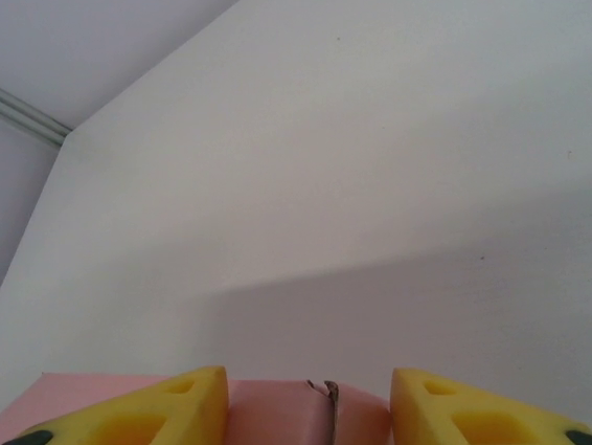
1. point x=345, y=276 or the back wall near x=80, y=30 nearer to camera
point x=345, y=276
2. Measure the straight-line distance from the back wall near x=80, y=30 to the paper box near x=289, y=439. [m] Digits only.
0.655
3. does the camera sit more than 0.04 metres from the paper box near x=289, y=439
yes
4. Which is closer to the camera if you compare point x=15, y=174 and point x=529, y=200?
point x=529, y=200
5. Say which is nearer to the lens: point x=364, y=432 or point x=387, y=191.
point x=364, y=432
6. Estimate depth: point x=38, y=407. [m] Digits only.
0.147
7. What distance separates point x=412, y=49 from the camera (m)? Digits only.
0.253
